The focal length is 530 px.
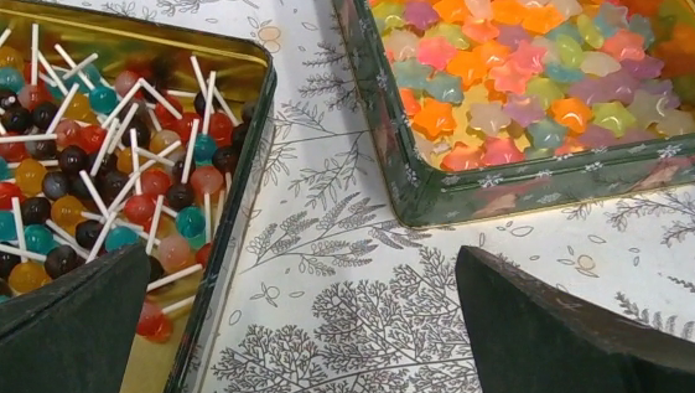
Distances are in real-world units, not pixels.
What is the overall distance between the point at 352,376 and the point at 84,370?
0.14 m

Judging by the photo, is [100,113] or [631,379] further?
[100,113]

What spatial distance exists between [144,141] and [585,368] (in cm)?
22.1

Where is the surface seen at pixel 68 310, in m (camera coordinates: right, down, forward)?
(-0.054, 0.022, 0.098)

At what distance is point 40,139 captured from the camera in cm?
24.0

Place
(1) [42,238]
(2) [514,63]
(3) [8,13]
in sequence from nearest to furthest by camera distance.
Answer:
(1) [42,238], (3) [8,13], (2) [514,63]

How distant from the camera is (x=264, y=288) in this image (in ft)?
0.79

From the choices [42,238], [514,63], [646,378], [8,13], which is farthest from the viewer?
[514,63]

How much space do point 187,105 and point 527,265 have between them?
184mm

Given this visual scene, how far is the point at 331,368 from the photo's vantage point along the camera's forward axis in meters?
0.23

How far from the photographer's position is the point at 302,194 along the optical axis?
0.26 meters

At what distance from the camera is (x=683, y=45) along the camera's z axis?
0.953 ft

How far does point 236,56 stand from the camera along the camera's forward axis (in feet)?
0.80

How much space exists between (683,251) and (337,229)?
6.57 inches

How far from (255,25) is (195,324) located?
0.630 ft

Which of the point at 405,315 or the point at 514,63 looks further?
the point at 514,63

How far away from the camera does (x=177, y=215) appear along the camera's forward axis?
23.6 cm

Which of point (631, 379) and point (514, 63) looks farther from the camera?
point (514, 63)

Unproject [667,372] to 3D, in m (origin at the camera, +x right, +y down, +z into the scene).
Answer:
(0.038, 0.021, 0.067)

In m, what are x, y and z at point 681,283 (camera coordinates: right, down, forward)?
(0.156, 0.040, 0.260)

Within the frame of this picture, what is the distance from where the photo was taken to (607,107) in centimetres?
29.1

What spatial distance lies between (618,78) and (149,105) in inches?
9.83

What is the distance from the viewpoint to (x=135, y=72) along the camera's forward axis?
0.865 feet
